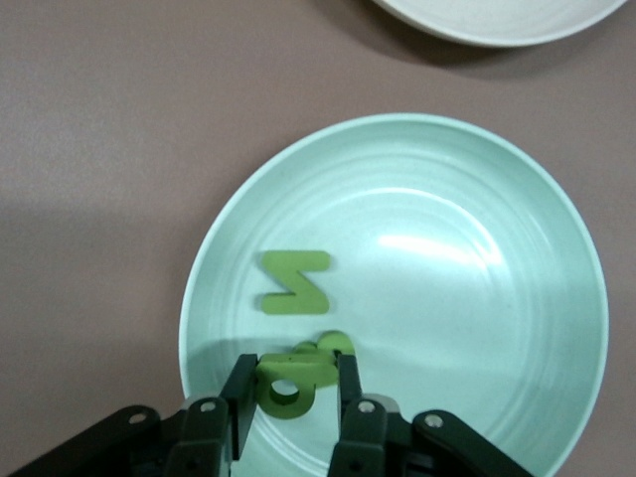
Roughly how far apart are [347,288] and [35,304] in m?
0.144

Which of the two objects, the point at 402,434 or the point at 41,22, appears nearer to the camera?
the point at 402,434

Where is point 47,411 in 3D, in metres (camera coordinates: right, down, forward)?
(-0.126, 0.078, 0.176)

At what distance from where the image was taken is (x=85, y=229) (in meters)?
0.176

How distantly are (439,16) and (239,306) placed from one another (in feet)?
0.547

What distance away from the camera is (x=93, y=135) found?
0.175 m

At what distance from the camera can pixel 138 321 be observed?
0.593ft

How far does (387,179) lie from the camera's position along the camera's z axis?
7.35 inches

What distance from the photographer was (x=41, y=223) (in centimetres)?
17.3

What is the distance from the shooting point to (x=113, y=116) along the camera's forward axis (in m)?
0.176

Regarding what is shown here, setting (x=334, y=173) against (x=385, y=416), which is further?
(x=334, y=173)

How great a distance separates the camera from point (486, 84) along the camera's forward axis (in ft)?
0.653

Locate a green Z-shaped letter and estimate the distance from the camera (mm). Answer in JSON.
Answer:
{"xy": [295, 282], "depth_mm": 179}

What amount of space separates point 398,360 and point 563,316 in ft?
0.281

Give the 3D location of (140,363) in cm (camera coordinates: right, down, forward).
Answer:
(-8.6, 5.7, 18.1)

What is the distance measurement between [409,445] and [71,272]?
16.2 centimetres

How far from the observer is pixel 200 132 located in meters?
0.181
